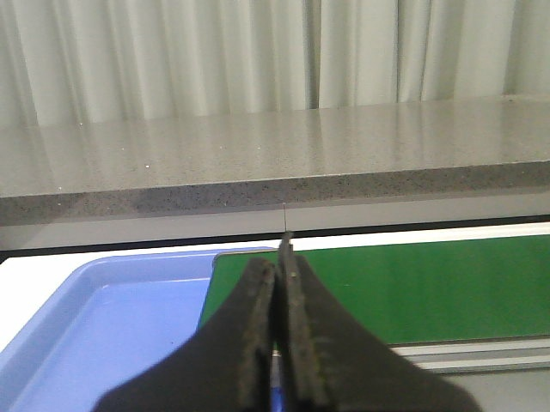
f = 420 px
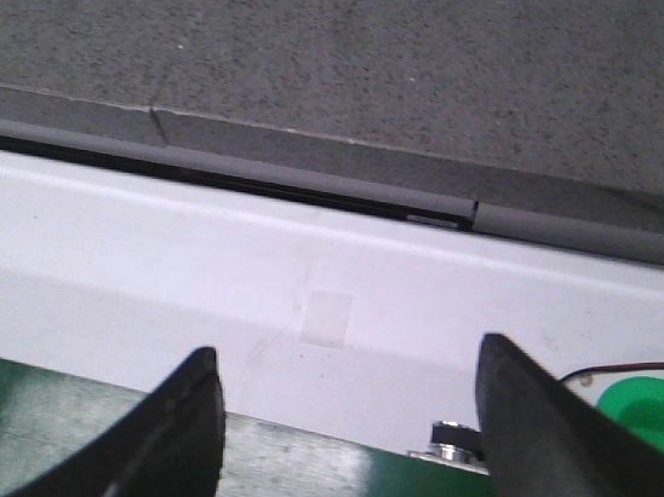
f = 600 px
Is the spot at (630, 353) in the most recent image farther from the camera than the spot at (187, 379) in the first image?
Yes
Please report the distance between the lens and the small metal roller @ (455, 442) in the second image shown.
320 mm
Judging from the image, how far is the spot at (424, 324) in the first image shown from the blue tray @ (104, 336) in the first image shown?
316 mm
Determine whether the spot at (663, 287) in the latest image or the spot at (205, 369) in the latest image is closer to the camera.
The spot at (205, 369) in the latest image
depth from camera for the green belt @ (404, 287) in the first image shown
363 mm
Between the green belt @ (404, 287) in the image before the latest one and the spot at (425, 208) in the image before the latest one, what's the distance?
280 mm
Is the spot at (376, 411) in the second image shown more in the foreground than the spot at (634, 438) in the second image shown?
No
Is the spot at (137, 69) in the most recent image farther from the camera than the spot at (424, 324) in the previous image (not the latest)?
Yes
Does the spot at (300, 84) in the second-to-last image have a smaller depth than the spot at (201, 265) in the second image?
No
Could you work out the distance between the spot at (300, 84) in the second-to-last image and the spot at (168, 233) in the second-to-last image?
672 mm
